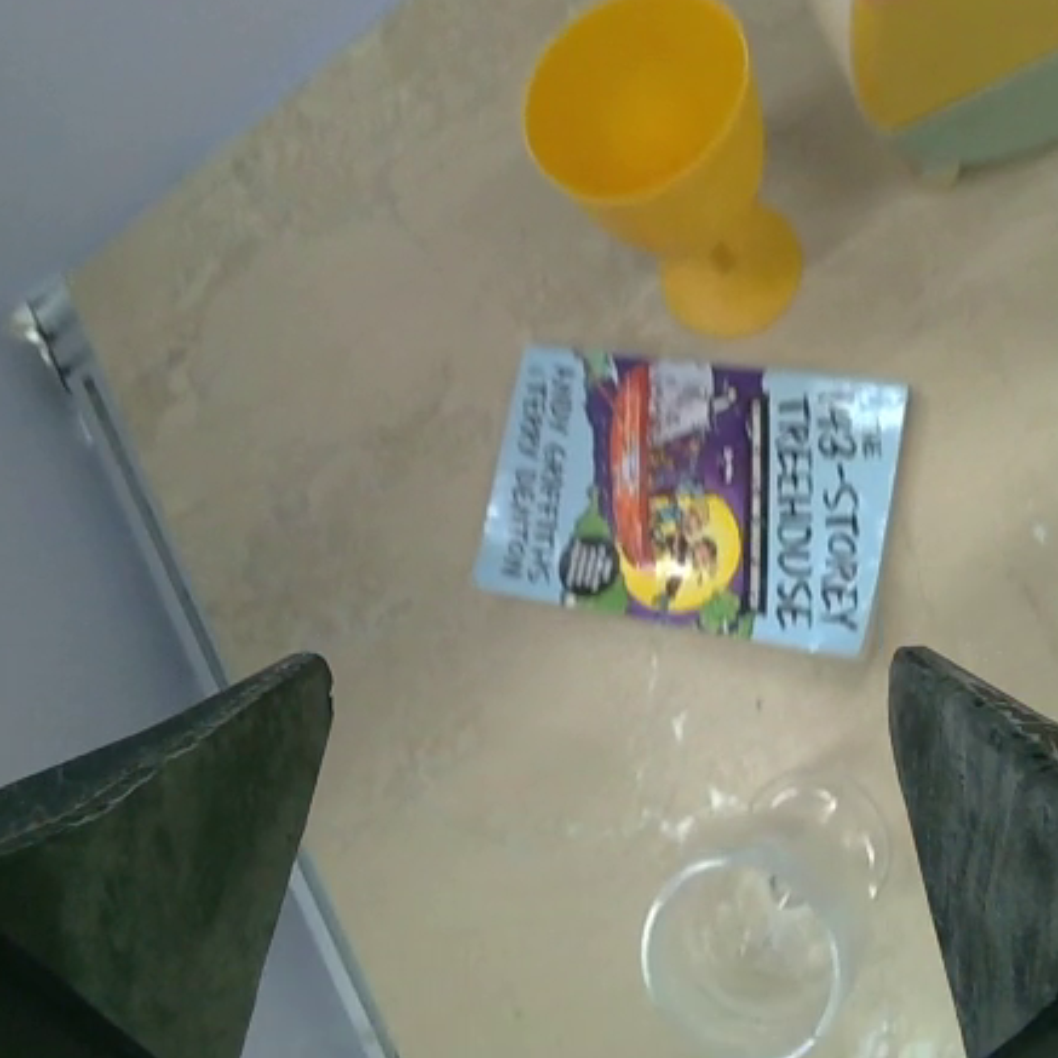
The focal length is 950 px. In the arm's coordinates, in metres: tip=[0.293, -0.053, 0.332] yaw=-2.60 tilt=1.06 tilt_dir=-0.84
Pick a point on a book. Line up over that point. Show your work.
Book: at (703, 497)
Spot straight below the gripper: (842, 689)
Error right in the picture ≈ -0.060 m
Error up in the picture ≈ 0.091 m
Picture right, in the arm's axes = (cos(yaw), sin(yaw)) = (cos(-2.60), sin(-2.60)) = (-0.857, -0.516)
Picture up, in the arm's axes = (-sin(yaw), cos(yaw)) = (0.516, -0.857)
Move = error right * picture right + error up * picture up = -0.060 * (-0.857, -0.516) + 0.091 * (0.516, -0.857) = (0.098, -0.047) m
Goal = tip + move = (0.293, -0.053) + (0.098, -0.047) = (0.391, -0.100) m
Distance to move = sqrt(0.098^2 + (-0.047)^2) = 0.109 m
Lined up to begin with (within 0.02 m)? 0.109 >= 0.02, so no
